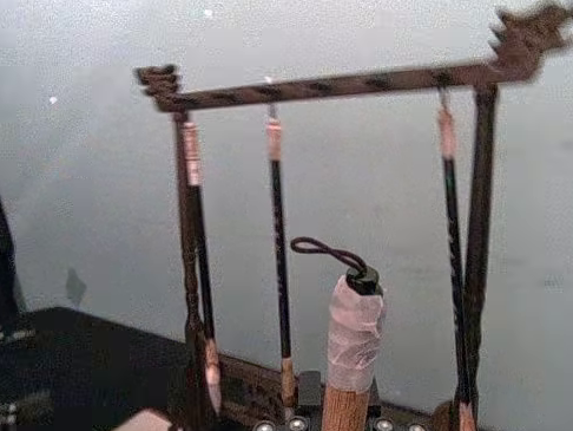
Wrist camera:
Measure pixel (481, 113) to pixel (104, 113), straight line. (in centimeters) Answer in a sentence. The vector from pixel (481, 113) to pixel (104, 113) has a length of 59.8 centimeters.
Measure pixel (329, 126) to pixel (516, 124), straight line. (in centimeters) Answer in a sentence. From pixel (329, 126) to pixel (516, 124) it is 18.6 centimeters.
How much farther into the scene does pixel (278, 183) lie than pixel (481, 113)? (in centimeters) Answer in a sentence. The difference in camera distance, pixel (278, 183) minus pixel (481, 113), is 8.5 centimeters.
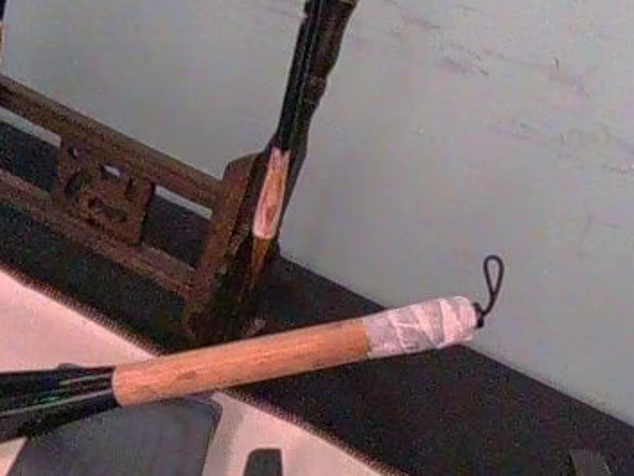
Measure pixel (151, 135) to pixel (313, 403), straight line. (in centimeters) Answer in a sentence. The vector from pixel (151, 135) to pixel (313, 403) has a length of 24.1 centimeters.
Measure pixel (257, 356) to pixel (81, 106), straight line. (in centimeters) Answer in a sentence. From pixel (257, 356) to pixel (81, 106) it is 36.5 centimeters.
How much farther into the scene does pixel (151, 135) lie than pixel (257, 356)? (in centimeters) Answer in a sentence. The difference in camera distance, pixel (151, 135) minus pixel (257, 356), is 29.2 centimeters.
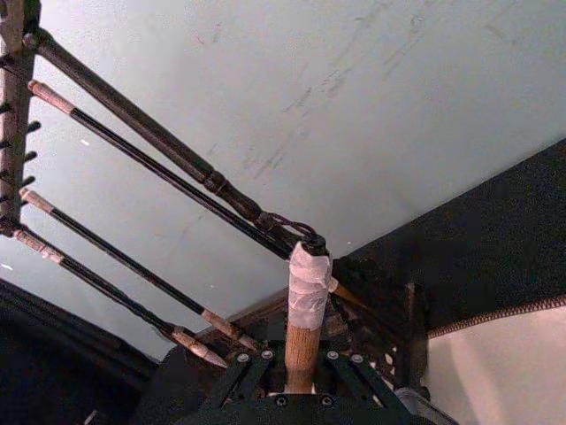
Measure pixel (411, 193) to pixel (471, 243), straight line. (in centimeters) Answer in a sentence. The vector from pixel (411, 193) to pixel (471, 243) has a length of 9.4 centimeters.
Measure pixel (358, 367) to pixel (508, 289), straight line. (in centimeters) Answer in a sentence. From pixel (358, 367) to pixel (508, 289) it is 16.5 centimeters.
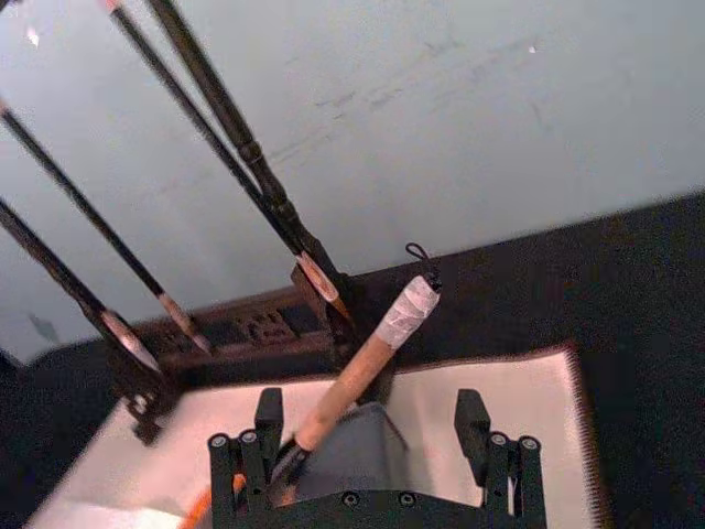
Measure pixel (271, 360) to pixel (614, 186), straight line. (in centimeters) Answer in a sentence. The vector from pixel (271, 360) to pixel (614, 186) has a length of 34.9 centimeters.
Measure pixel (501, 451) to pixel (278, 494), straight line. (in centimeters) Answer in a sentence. From pixel (501, 451) to pixel (278, 494) it is 16.3 centimeters.
